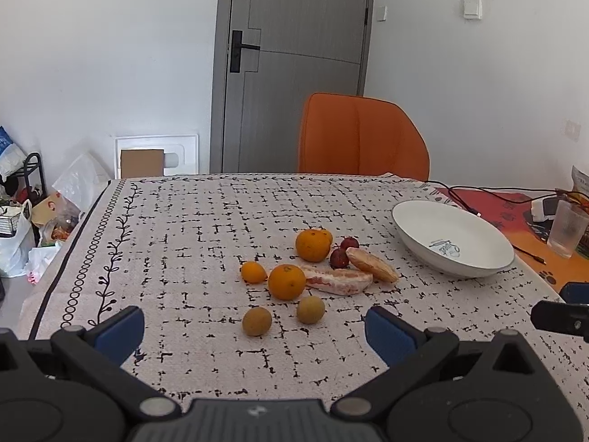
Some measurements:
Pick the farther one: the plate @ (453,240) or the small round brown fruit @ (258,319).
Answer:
plate
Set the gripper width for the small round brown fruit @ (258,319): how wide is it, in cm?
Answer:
3
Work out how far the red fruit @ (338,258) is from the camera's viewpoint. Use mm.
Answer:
397
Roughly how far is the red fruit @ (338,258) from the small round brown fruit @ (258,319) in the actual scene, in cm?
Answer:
15
